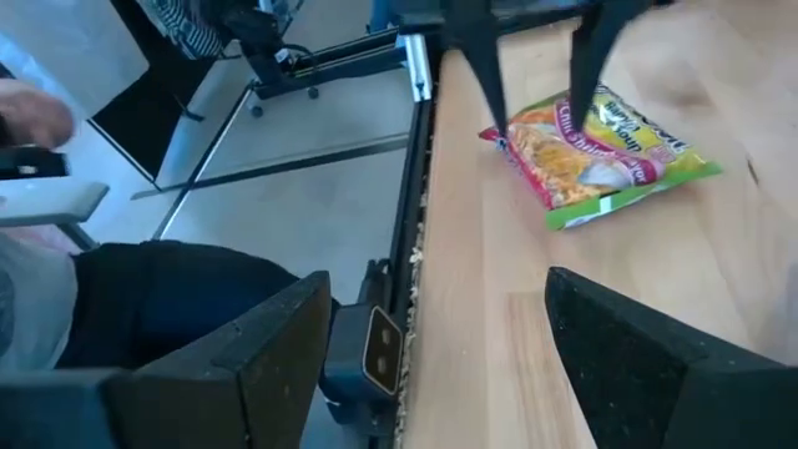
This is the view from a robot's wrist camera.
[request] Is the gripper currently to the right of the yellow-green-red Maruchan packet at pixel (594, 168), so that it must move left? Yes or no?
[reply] No.
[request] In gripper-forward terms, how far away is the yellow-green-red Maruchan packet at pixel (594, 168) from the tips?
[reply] 181 millimeters.
